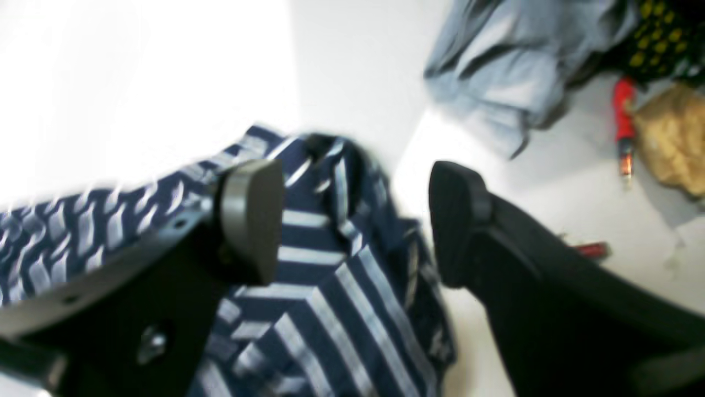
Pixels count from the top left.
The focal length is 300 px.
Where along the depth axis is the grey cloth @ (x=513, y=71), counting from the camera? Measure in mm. 303 millimetres or so.
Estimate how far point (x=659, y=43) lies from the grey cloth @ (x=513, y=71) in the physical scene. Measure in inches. 6.1 inches or so.
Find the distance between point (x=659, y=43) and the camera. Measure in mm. It's 303 millimetres away.
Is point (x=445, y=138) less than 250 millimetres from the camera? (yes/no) No.
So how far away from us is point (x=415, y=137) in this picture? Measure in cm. 31.8 centimetres or so.
